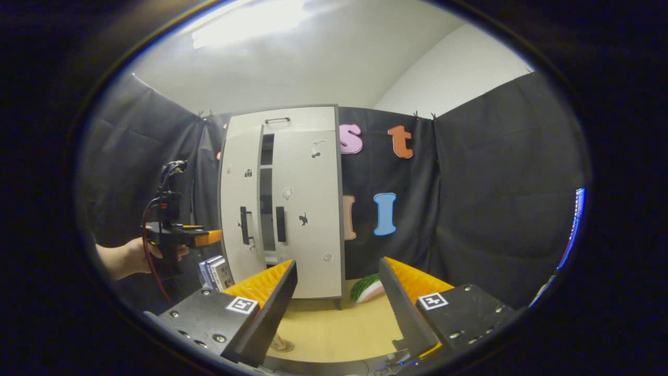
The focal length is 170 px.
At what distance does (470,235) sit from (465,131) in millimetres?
773

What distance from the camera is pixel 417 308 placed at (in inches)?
2.58

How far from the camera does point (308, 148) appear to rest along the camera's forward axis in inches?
25.47

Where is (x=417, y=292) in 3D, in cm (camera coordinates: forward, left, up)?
(8.5, -5.7, -7.9)

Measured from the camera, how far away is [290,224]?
611 mm

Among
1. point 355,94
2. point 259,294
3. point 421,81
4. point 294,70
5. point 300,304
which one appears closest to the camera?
point 259,294

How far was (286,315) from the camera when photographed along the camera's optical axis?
1.862 ft

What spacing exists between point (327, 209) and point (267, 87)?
2.249 m

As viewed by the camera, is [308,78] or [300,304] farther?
[308,78]

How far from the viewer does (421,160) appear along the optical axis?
3.504 ft

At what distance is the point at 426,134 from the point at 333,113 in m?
0.834

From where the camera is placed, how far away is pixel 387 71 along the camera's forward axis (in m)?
1.609

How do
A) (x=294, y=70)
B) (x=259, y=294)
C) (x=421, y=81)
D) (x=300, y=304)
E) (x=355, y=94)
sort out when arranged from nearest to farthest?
(x=259, y=294), (x=300, y=304), (x=421, y=81), (x=294, y=70), (x=355, y=94)

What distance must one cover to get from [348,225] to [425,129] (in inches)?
40.21

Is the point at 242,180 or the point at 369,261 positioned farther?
the point at 369,261

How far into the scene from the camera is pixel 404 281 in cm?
10.6

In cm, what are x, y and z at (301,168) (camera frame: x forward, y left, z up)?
(63.6, 13.1, 10.5)

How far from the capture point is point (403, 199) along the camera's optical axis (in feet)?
3.444

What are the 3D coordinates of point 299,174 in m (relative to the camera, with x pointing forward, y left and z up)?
(0.633, 0.136, 0.076)

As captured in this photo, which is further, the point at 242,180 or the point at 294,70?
the point at 294,70

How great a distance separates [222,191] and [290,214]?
0.319 metres

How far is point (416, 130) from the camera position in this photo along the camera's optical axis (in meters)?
1.092

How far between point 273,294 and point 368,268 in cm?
108.6
